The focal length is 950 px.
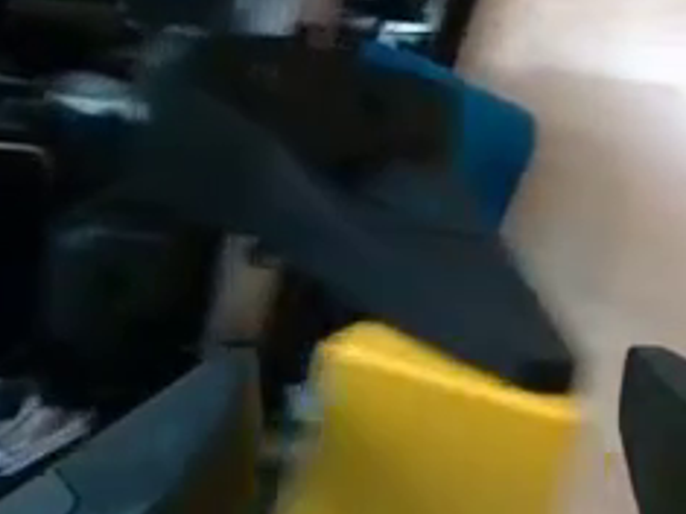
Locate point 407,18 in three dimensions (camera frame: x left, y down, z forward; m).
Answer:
(-0.013, -0.049, 0.196)

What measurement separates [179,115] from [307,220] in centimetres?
2.9

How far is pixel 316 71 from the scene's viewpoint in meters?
0.161

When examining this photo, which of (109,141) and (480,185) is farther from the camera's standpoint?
(480,185)

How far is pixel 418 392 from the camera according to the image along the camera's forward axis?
10.9 centimetres

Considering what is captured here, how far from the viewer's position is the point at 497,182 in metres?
0.482

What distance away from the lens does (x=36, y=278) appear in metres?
0.180

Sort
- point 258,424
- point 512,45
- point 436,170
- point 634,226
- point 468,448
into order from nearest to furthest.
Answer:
point 258,424 < point 468,448 < point 436,170 < point 634,226 < point 512,45

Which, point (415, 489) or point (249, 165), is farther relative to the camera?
point (249, 165)

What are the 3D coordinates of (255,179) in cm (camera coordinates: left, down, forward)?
(1.3, -1.2, 14.8)

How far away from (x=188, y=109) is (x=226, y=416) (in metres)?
0.074

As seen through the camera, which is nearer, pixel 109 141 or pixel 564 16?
pixel 109 141

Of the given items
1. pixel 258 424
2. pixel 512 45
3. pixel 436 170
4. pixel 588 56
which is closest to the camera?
pixel 258 424

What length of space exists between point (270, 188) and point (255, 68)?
0.022 metres

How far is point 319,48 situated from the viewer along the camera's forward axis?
0.160 meters

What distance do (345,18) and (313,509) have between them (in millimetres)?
100

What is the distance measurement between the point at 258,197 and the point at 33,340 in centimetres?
6.0

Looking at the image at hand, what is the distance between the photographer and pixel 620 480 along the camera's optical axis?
1.169 feet

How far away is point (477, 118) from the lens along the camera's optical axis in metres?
0.468

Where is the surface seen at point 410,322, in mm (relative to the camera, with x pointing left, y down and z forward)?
(-9, 8, 121)

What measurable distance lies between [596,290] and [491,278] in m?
0.286

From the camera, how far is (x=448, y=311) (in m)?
0.118

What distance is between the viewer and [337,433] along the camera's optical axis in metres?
0.112
